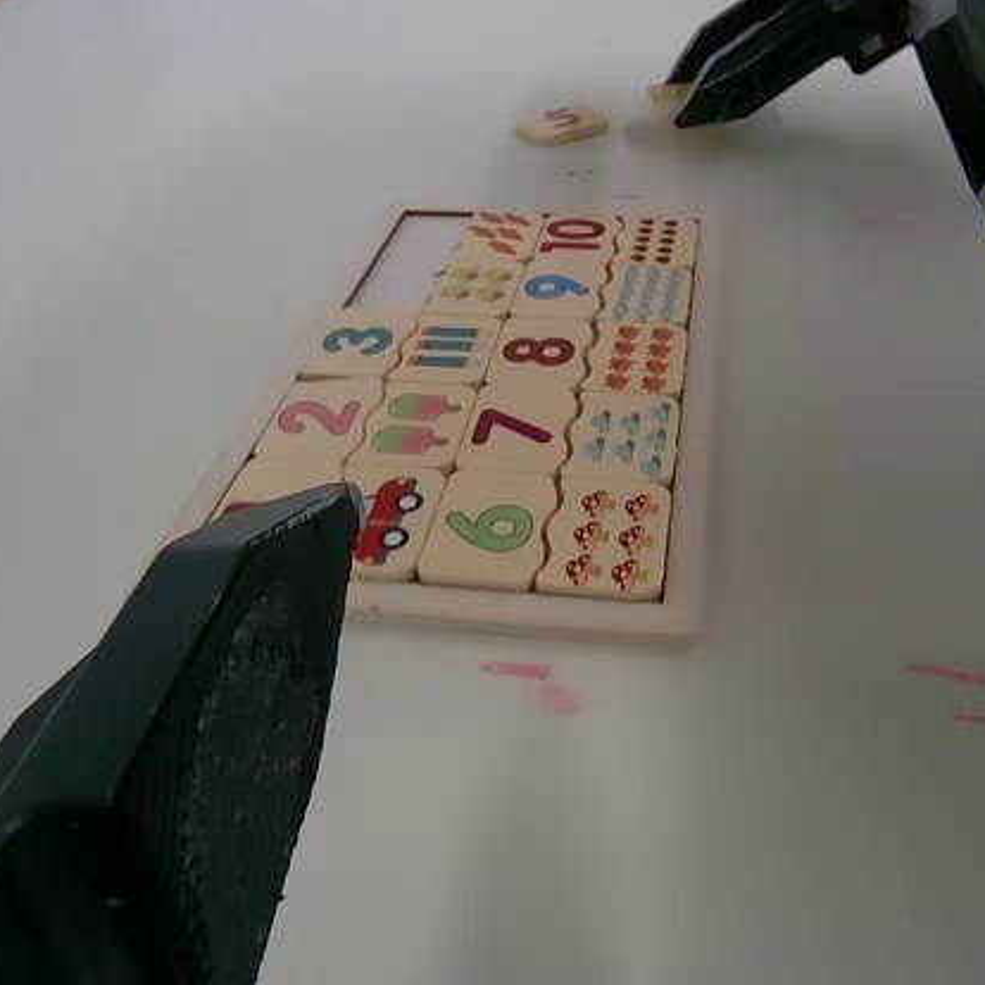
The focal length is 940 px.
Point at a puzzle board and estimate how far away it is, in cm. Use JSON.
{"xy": [505, 384], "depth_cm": 26.8}
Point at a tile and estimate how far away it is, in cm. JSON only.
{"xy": [484, 543], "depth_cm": 21.9}
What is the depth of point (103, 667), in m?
0.06
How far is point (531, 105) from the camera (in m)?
0.45
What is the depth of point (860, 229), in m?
0.34
